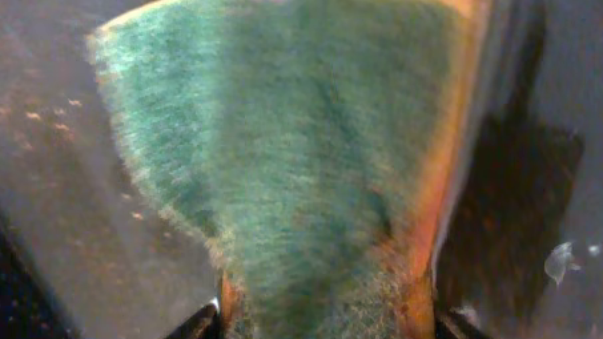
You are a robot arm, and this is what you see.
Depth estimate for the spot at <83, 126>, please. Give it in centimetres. 9.9 cm
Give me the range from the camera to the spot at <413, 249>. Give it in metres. 0.088 m
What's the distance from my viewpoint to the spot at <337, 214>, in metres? 0.088 m
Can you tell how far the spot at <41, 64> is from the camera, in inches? 3.8 in
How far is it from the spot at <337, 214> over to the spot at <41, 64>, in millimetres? 72 mm
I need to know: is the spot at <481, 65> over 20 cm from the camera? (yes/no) no
